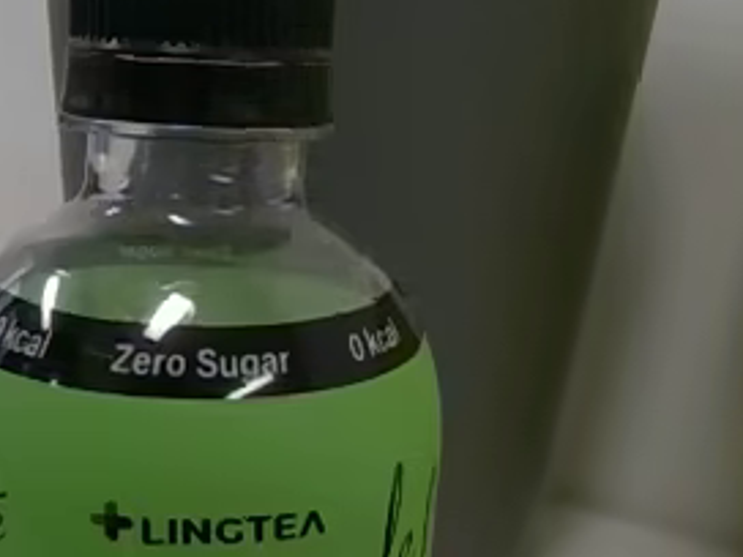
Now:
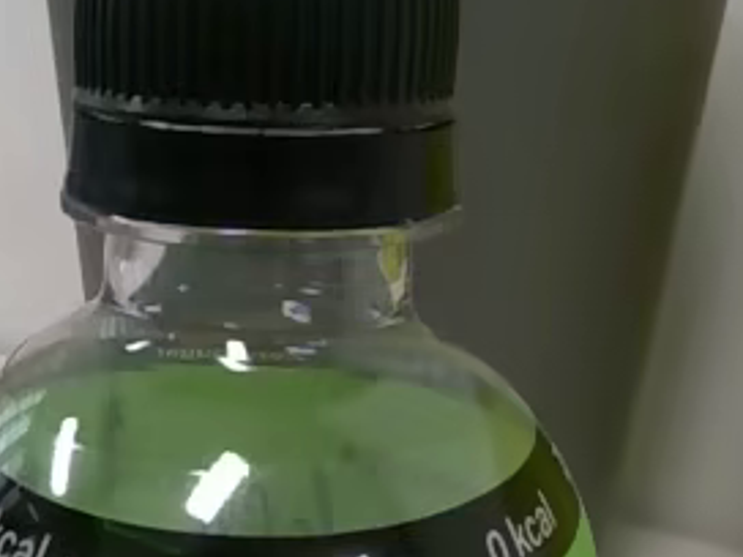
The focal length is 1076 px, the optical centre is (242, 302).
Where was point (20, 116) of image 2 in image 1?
[14, 113]
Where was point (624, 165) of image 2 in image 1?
[556, 160]
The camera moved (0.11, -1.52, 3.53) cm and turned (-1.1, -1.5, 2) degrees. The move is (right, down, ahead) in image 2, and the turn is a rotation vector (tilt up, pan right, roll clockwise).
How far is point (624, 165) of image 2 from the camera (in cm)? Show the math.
Match in image 1: (556, 160)
Lens distortion: small
Without the rotation = (556, 160) rotated by (1.1, 1.5, -2) degrees = (582, 126)
Parallax in x = 582 - 624 = -42 px
Pixels from centre = 582 - 242 = 340 px
Depth = (focal length · move right - pixels from centre · move ahead) / parallax = (1076 · 0.11 - 340 · 3.53) / (-42) = (118.36 - 1200.2) / (-42) = -1081.84 / (-42) = 25.8 cm
